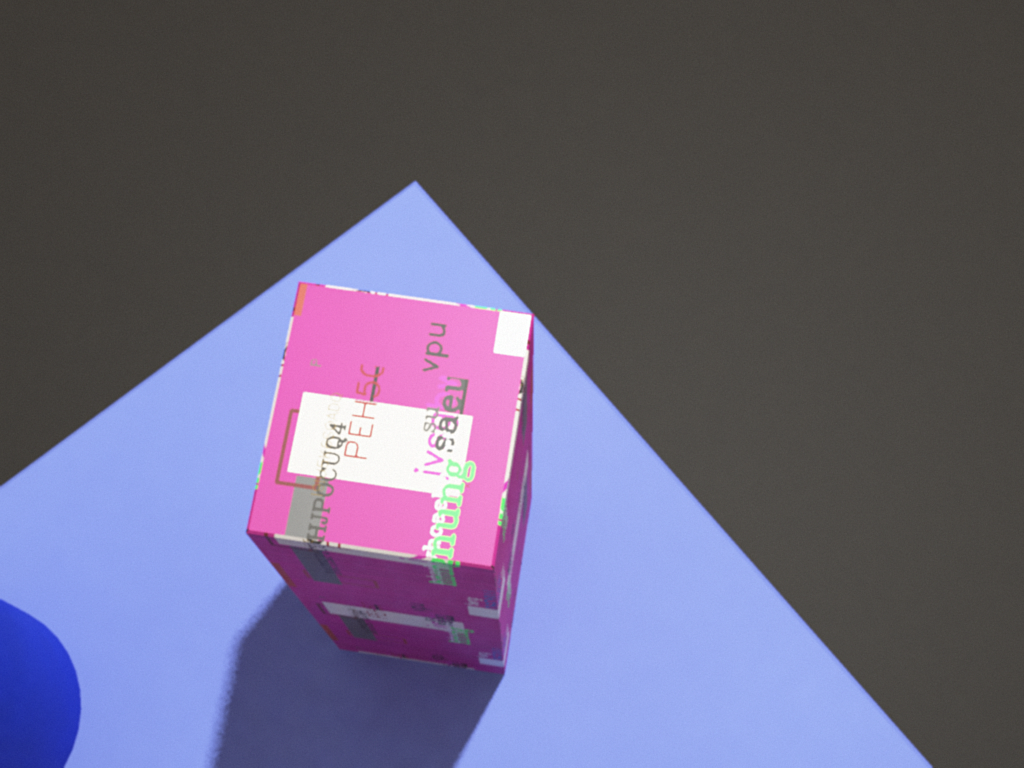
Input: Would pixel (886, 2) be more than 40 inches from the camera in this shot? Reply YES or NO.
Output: YES
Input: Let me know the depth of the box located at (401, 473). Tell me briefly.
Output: The camera sees the box located at (401, 473) at a depth of 16.3 inches.
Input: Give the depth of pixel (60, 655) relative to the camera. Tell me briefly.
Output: The depth of pixel (60, 655) is 23.7 inches.
